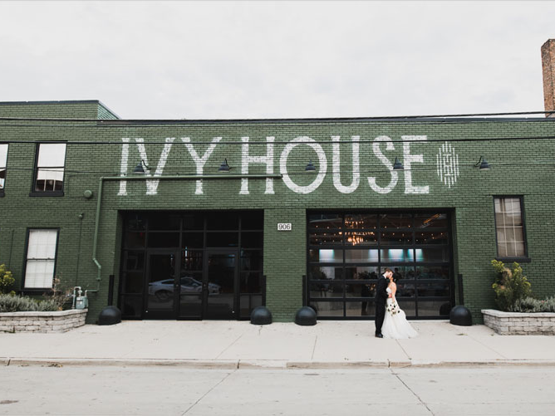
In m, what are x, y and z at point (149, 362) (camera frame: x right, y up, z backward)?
(-2.61, -3.14, -8.48)

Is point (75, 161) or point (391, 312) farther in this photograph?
point (75, 161)

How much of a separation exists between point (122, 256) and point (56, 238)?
2.13 metres

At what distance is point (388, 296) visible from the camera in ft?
35.2

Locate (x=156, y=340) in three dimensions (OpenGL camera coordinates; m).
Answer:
(-3.05, -3.34, -10.55)

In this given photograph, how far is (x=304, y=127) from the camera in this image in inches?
530

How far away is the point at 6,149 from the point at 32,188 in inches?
68.5

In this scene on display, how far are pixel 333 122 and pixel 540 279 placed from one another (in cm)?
792

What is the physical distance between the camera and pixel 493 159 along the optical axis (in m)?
12.8

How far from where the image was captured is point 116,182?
44.7 ft

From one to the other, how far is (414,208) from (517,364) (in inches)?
229

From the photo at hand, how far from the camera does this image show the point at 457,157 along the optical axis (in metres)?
12.9

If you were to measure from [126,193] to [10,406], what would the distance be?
845 centimetres

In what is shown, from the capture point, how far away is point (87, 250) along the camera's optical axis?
43.6ft

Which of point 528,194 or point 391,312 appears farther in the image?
point 528,194

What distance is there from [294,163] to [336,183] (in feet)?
4.83

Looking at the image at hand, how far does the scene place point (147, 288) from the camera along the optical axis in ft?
44.4

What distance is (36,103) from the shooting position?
14020mm

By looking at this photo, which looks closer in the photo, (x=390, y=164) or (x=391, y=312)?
(x=391, y=312)

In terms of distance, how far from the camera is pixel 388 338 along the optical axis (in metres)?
10.3

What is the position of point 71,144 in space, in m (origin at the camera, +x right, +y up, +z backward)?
(-6.80, 2.11, -13.82)
